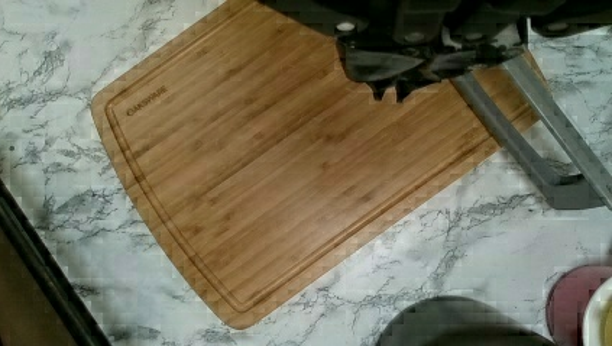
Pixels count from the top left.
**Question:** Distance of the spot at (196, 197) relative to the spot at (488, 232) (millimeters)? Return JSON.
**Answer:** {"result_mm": 301}

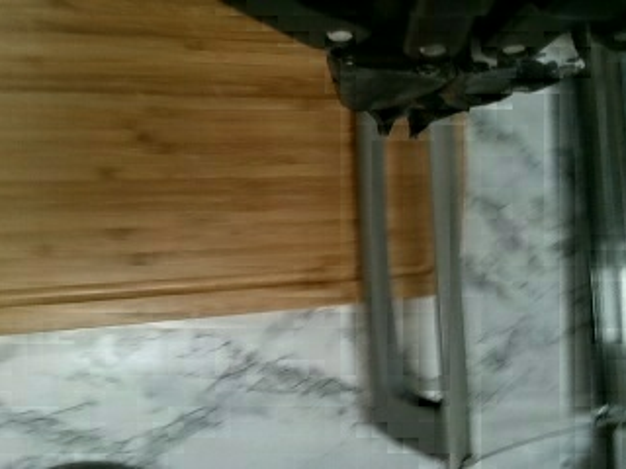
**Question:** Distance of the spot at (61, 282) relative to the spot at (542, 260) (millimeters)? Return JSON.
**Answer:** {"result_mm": 339}

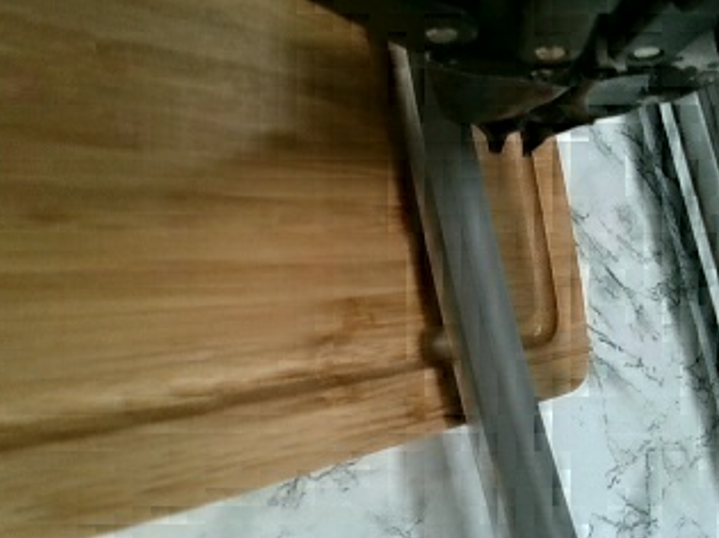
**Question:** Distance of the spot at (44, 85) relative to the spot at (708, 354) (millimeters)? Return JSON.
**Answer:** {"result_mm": 285}

